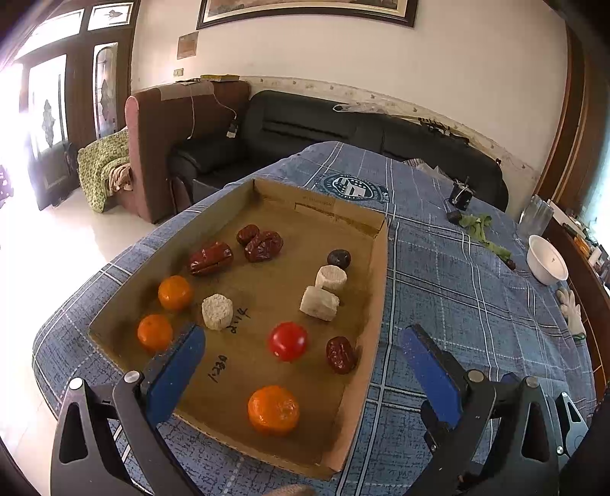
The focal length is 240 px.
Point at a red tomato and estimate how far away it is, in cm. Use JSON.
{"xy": [286, 342], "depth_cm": 16.3}
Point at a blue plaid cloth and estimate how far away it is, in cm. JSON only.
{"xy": [498, 321], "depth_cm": 24.0}
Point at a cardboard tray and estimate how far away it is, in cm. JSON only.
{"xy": [314, 224], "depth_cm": 32.4}
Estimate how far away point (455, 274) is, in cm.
29.6
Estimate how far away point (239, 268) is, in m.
0.242
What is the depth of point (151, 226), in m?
1.384
